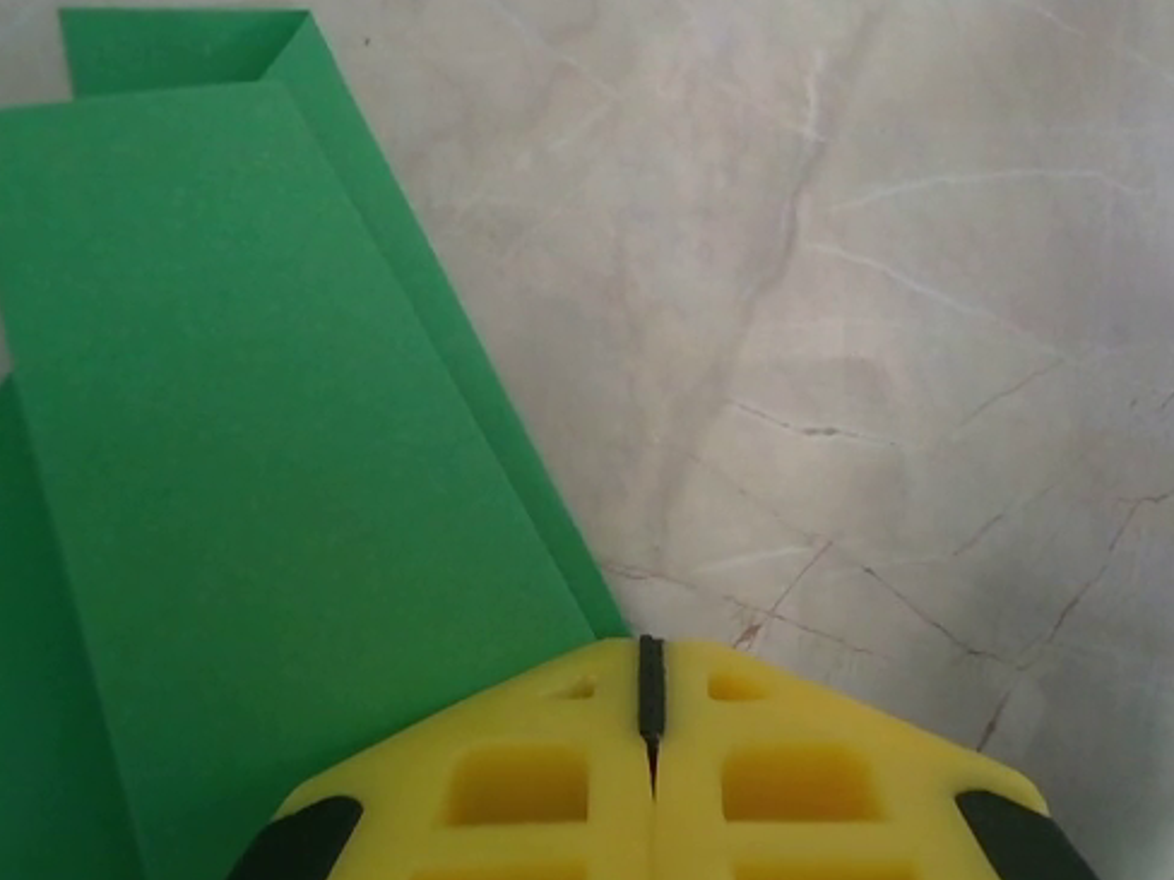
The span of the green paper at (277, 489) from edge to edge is 1.1 inches.
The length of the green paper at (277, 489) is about 1.9 inches.
